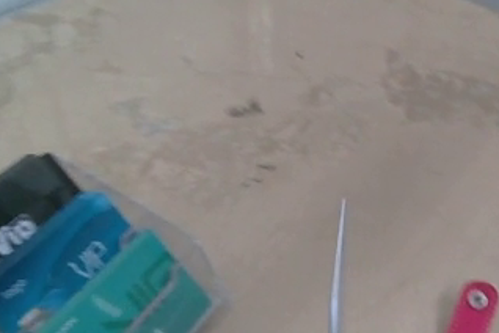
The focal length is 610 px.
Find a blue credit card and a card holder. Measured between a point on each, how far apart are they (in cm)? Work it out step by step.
Blue credit card: pixel (88, 233), depth ≈ 32.7 cm
Card holder: pixel (157, 316), depth ≈ 32.5 cm
Difference in the image plane ≈ 5.8 cm
Depth difference = 32.7 - 32.5 = 0.2 cm
Straight-line distance = √(difference in the image plane² + depth difference²) = √(5.8² + 0.2²) = 5.8 cm
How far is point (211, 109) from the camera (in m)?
0.500
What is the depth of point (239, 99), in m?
0.512
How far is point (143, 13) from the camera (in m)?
0.601
